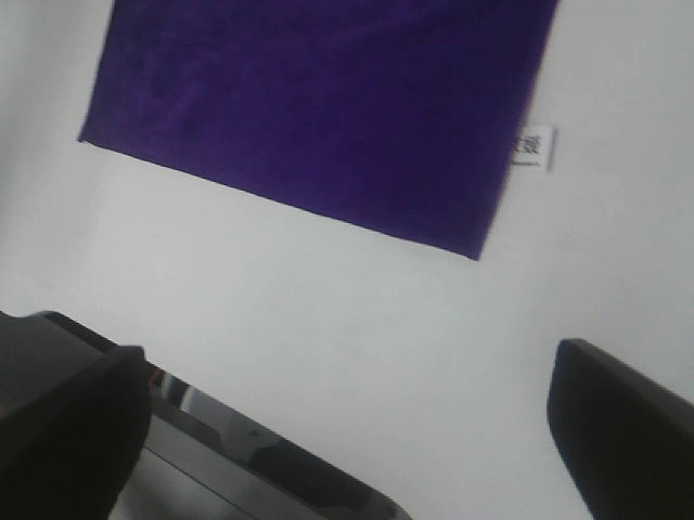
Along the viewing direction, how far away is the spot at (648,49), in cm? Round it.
~28 cm
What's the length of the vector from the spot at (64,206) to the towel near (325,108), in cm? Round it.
~23 cm
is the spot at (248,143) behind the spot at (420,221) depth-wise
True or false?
True
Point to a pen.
Not in the image
